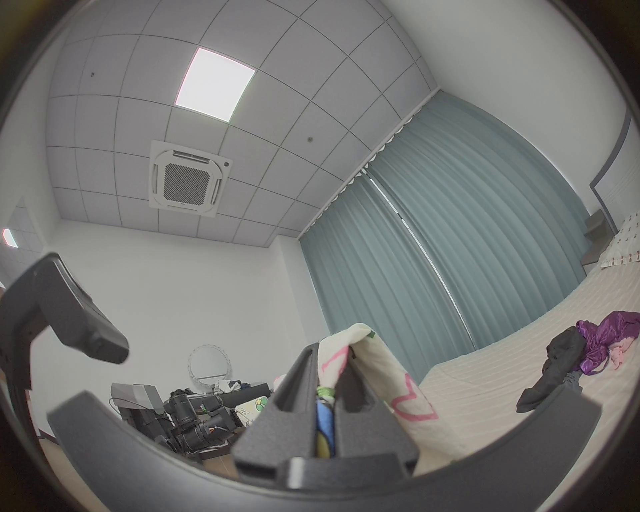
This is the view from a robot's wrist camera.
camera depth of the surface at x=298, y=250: 3.13 m
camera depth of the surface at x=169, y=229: 2.06 m
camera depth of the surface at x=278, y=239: 3.00 m
